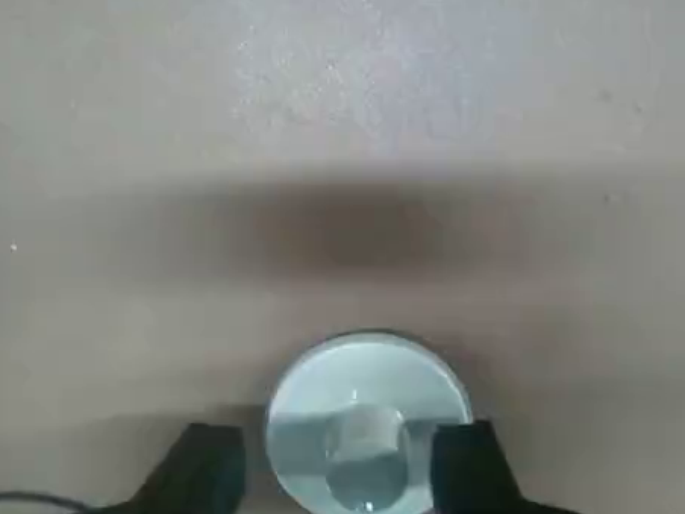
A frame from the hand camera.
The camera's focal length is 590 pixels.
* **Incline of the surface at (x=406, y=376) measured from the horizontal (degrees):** 4°
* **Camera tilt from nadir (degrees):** 11°
